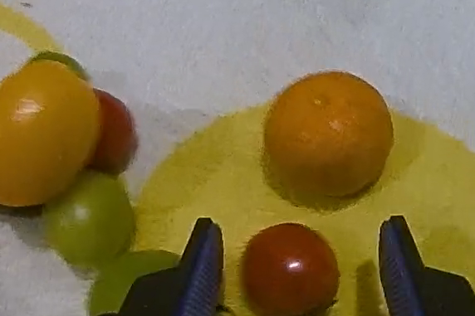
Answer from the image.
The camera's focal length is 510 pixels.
how wide the orange at pixel (x=326, y=128) is? Give it in cm.
Answer: Maybe 3.9 cm.
Looking at this photo, what's the depth of the red tomato at pixel (x=289, y=266)? Give it in cm.
Answer: Close to 12.8 cm.
What is the depth value of the orange at pixel (x=326, y=128)? Give it in cm.
Answer: Roughly 14.6 cm from the viewpoint.
